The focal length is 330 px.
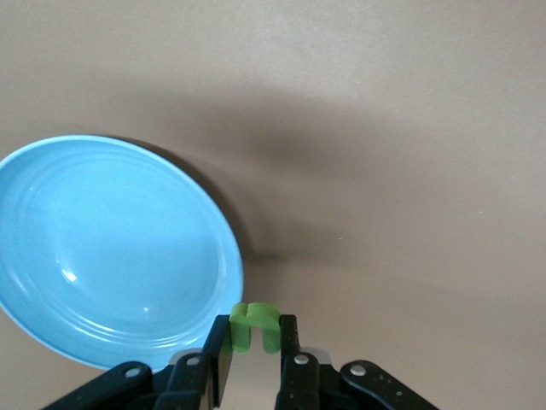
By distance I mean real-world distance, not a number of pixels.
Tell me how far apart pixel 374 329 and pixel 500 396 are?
13.9cm

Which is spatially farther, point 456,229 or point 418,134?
point 456,229

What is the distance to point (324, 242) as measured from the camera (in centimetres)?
25.4

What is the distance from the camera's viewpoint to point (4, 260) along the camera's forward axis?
0.25m

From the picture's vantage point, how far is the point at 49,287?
27.1 cm

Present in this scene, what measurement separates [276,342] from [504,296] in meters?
0.21

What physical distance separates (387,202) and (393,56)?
0.10 metres

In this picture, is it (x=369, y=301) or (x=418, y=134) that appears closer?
(x=418, y=134)

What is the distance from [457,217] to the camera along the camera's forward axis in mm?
241

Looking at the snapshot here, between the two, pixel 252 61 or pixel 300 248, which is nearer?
pixel 252 61

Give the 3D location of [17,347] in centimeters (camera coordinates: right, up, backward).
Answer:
(-24.2, -13.0, -30.8)

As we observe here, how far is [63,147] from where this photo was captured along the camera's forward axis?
8.58 inches

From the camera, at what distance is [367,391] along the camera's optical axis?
0.322 ft

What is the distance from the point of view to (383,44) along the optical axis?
20.5 cm

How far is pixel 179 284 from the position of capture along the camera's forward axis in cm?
26.9

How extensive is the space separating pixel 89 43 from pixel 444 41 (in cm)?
22.6

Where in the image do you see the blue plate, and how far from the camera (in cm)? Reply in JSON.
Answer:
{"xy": [111, 248], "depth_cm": 26.1}

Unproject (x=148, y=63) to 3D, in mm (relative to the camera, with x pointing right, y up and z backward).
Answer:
(-83, 95, -216)

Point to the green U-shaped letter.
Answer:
[254, 327]
